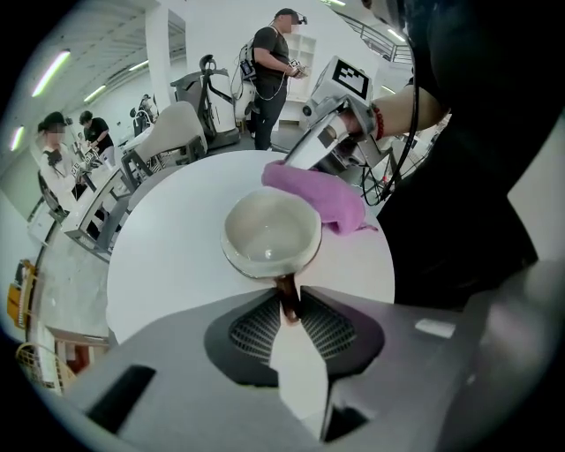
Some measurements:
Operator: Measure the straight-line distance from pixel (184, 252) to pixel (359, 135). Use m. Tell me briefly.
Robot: About 0.284 m apart.
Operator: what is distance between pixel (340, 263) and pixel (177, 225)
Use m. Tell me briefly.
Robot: 0.236 m
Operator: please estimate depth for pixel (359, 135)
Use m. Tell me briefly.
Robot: Approximately 0.149 m.
